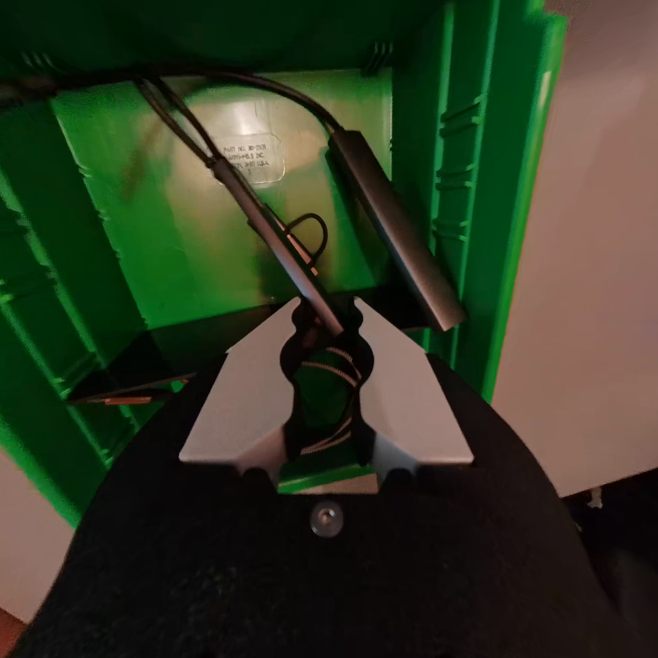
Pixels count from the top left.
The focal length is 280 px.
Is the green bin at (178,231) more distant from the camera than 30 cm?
No.

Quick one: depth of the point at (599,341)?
Looking through the camera, the point at (599,341) is about 28.9 cm away.

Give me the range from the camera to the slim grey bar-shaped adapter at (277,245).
In this image, the depth of the slim grey bar-shaped adapter at (277,245) is roughly 13.1 cm.

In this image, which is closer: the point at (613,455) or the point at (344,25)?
Weighing the point at (613,455) against the point at (344,25) for camera distance, the nearer is the point at (344,25).

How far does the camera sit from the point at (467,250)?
Relative to the camera, the point at (467,250) sits at a depth of 13.4 cm.

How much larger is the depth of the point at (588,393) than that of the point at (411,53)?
Along the optical axis, the point at (588,393) is offset behind the point at (411,53) by 18.3 cm.

